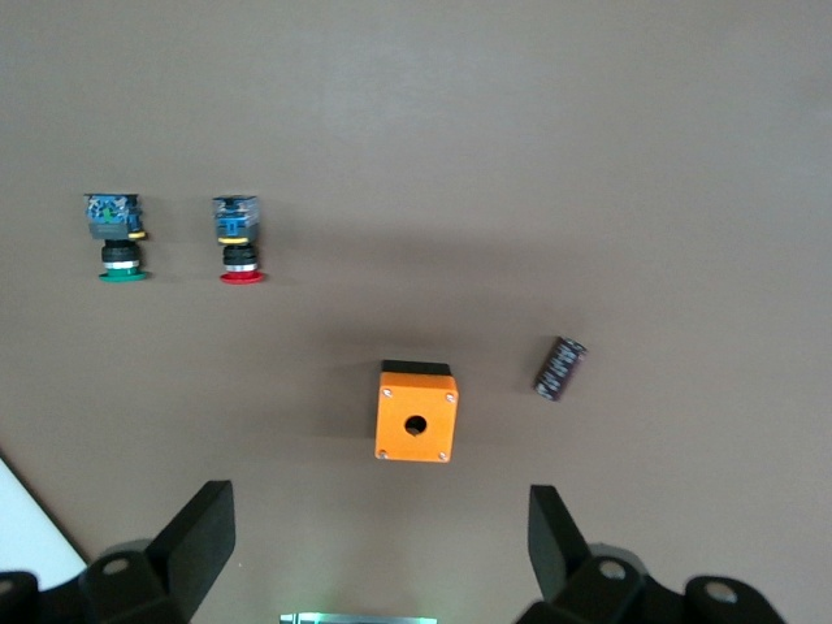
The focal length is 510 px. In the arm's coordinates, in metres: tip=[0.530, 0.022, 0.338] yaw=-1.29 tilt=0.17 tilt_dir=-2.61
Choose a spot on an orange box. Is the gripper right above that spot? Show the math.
Orange box: at (417, 390)
Where the gripper would land: (388, 277)
Gap right in the image ≈ 0.025 m
Gap up in the image ≈ -0.095 m
Image right, in the arm's axes = (cos(yaw), sin(yaw)) = (cos(-1.29), sin(-1.29)) = (0.277, -0.961)
Image up, in the arm's axes = (-sin(yaw), cos(yaw)) = (0.961, 0.277)
Move = gap right * image right + gap up * image up = 0.025 * (0.277, -0.961) + (-0.095) * (0.961, 0.277) = (-0.084, -0.050) m
Goal = tip + move = (0.530, 0.022) + (-0.084, -0.050) = (0.446, -0.028) m
Length of the move = sqrt((-0.084)^2 + (-0.050)^2) = 0.098 m
Lined up (within 0.02 m)? 0.098 >= 0.02, so no
